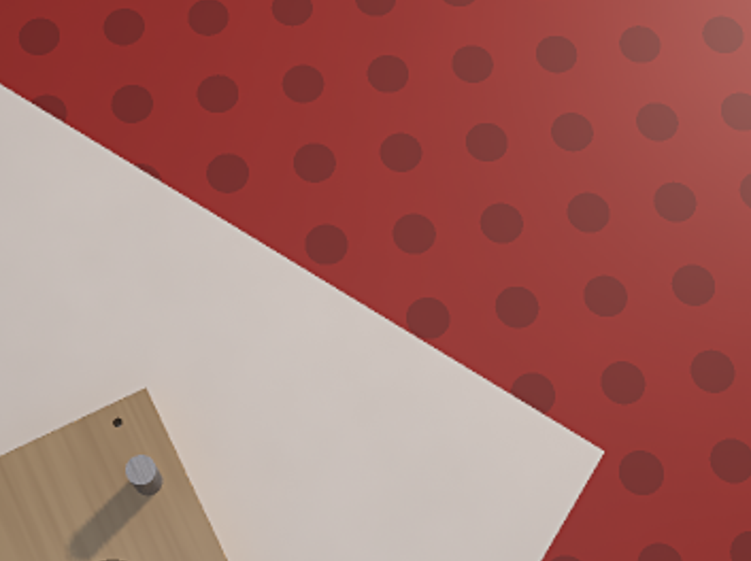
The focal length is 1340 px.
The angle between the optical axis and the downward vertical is 18°.
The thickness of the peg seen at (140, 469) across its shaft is 0.012 m.
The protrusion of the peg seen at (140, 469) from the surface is 0.029 m.
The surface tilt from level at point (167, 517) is 0°.
